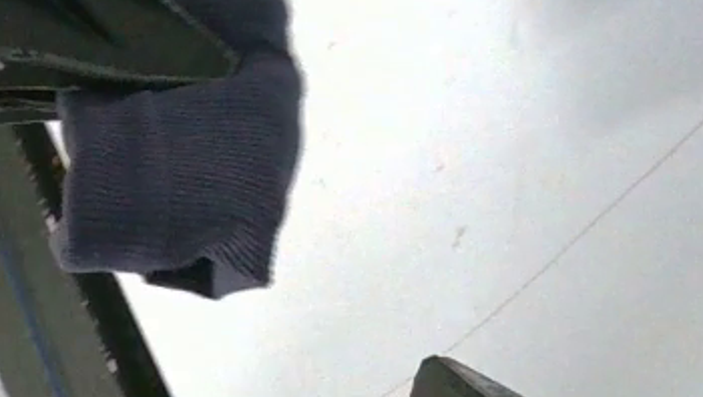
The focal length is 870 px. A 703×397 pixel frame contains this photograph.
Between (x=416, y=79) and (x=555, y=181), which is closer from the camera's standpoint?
(x=555, y=181)

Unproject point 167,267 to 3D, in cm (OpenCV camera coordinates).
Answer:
(-5.2, 2.0, 24.1)

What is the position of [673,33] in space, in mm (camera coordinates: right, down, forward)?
(92, -48, 286)

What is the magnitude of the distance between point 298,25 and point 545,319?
163 millimetres

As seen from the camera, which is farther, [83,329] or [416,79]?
[83,329]

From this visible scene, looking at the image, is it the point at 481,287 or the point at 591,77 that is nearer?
the point at 591,77

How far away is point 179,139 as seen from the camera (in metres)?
0.236

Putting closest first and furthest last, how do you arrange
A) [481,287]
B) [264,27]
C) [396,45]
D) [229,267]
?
[229,267], [264,27], [481,287], [396,45]

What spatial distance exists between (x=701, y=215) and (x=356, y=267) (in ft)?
0.425

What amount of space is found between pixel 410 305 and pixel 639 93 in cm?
11.0

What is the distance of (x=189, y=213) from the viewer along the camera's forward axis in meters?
0.235

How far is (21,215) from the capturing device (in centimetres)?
53.4

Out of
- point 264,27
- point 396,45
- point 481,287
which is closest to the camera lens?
point 264,27

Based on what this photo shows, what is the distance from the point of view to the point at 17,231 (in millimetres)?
536

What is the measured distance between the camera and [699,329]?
278 millimetres

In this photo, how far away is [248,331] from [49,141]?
0.749 ft

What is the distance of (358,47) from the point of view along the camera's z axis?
361mm

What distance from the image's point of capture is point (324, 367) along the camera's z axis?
0.370 m

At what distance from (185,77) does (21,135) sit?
0.336 m

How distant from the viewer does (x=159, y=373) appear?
1.539 ft

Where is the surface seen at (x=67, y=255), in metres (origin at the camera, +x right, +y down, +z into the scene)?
(-0.077, 0.015, 0.225)

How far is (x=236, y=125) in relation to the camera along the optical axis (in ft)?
0.806

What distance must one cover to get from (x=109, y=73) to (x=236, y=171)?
44 millimetres
